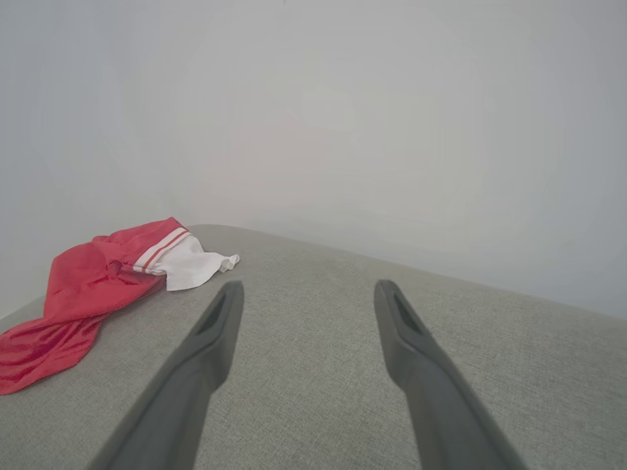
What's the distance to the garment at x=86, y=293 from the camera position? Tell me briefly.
The garment at x=86, y=293 has a depth from the camera of 368 mm.
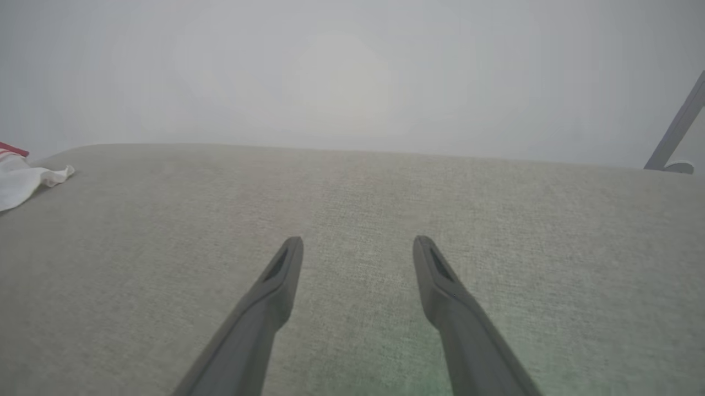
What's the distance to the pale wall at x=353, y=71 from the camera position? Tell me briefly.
The pale wall at x=353, y=71 has a depth from the camera of 400 mm.
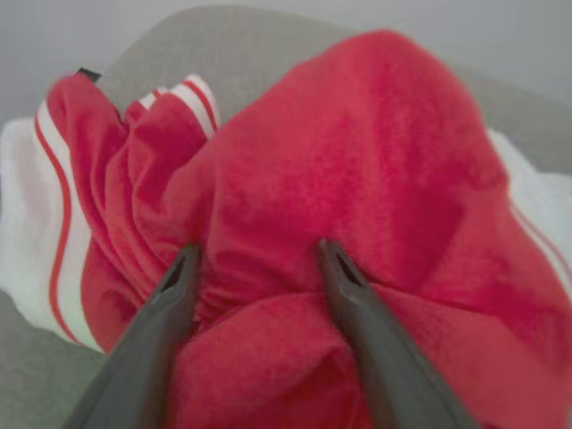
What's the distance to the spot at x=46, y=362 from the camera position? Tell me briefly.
The spot at x=46, y=362 has a depth from the camera of 127 mm.
